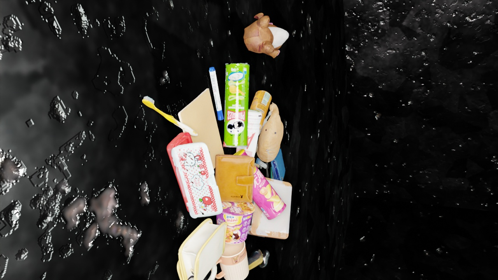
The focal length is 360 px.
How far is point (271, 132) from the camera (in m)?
1.133
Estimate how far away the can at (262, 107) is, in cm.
116.9
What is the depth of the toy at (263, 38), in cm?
115.6
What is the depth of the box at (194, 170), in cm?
82.4
